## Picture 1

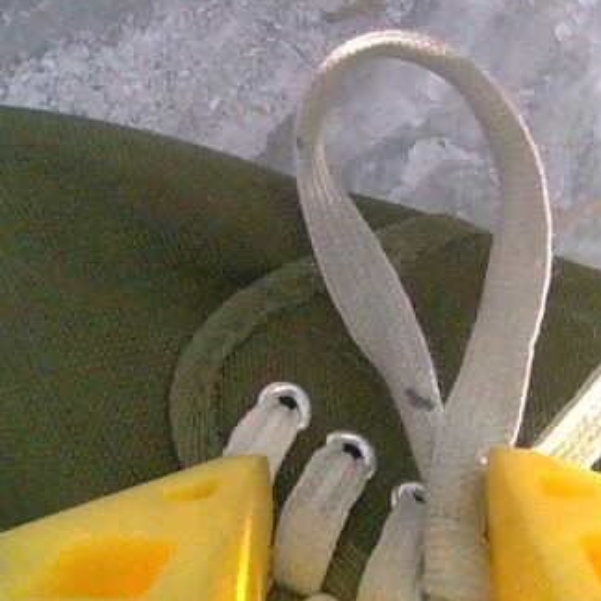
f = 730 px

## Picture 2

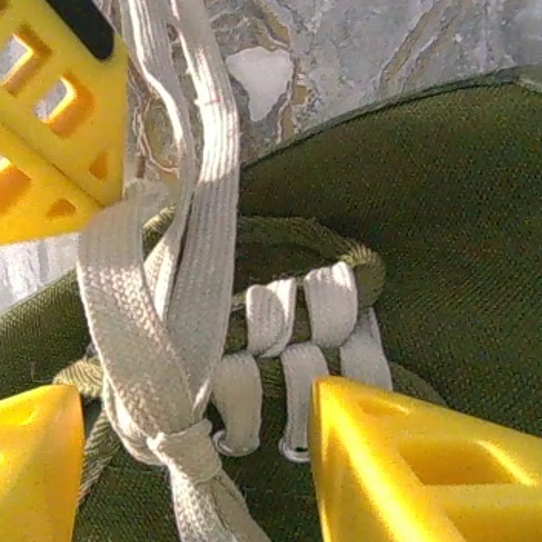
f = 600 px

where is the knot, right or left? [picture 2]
Left.
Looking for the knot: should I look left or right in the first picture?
Right.
